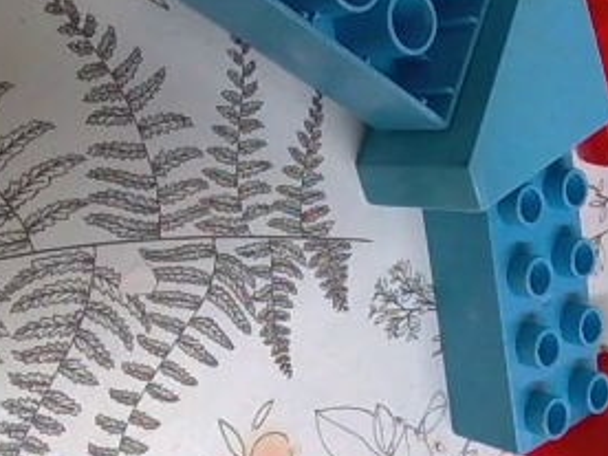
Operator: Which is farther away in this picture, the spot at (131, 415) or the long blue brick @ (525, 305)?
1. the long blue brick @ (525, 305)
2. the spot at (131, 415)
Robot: 1
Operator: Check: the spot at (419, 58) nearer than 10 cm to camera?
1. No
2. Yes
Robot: 1
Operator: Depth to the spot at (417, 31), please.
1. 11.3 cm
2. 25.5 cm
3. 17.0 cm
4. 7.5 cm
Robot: 3
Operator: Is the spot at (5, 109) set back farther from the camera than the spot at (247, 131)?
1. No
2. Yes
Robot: 1
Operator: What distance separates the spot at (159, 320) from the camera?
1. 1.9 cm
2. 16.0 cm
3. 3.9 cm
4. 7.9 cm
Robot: 2
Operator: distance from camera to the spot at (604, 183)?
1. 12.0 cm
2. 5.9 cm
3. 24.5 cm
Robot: 3
